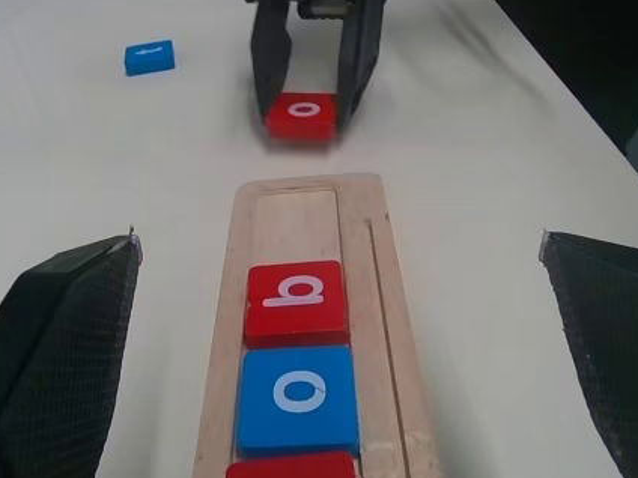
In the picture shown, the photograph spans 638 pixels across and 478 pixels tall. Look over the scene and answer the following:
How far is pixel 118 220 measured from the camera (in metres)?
0.241

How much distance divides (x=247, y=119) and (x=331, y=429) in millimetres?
193

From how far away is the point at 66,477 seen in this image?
0.073 metres

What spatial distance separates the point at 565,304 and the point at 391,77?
0.827 feet

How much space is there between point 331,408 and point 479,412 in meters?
0.042

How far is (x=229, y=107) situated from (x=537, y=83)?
0.541 feet

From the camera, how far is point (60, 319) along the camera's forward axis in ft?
0.236

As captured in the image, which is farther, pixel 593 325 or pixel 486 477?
pixel 486 477

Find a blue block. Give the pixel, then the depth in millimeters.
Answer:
[152, 57], 354 millimeters

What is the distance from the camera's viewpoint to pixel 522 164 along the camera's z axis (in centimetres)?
25.7

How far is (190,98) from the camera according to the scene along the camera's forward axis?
1.071 ft

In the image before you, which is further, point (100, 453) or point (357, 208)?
point (357, 208)

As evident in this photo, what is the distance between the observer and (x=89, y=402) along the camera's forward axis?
8.0 centimetres

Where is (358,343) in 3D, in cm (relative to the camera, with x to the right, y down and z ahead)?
(1.1, 3.0, 17.3)

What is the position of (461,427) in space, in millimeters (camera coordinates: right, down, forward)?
(37, 50, 161)

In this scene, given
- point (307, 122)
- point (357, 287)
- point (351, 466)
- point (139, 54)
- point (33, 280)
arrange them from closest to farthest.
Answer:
point (33, 280) → point (351, 466) → point (357, 287) → point (307, 122) → point (139, 54)

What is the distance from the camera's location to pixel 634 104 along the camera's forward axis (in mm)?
887

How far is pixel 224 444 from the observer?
14.8 cm
